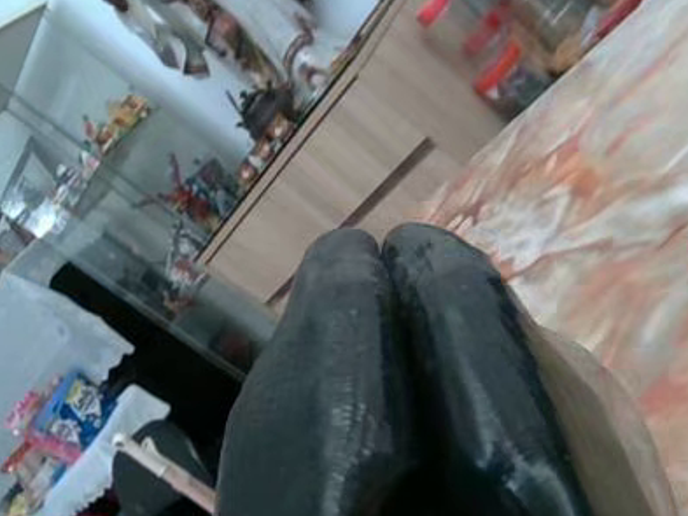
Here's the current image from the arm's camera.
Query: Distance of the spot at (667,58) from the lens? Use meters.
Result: 0.491 meters
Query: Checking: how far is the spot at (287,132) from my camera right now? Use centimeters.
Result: 135.1 centimeters
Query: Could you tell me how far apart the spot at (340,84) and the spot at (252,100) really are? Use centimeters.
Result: 32.8 centimeters
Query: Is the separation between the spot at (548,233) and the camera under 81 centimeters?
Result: yes
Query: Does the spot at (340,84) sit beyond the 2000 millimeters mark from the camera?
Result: no
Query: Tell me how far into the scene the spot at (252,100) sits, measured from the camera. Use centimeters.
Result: 145.7 centimeters
